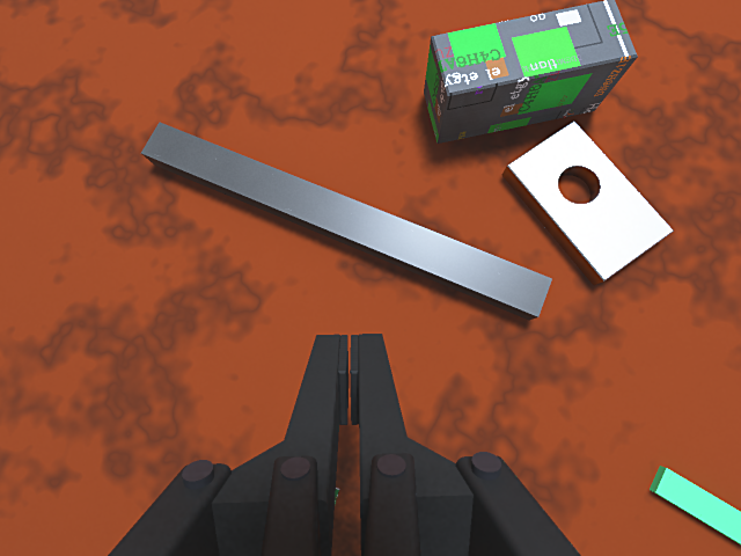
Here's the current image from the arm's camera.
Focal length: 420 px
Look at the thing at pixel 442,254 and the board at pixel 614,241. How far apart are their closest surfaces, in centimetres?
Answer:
1.7
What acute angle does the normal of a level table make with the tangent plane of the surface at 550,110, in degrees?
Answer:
0
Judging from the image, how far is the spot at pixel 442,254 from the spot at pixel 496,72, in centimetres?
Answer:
7.3
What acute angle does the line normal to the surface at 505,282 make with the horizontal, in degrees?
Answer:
90
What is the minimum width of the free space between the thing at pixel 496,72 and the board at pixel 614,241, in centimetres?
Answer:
0.7
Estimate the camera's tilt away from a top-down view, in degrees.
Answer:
13
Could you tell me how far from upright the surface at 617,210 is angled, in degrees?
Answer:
90
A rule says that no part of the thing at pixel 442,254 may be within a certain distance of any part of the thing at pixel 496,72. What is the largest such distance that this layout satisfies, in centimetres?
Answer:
4.4
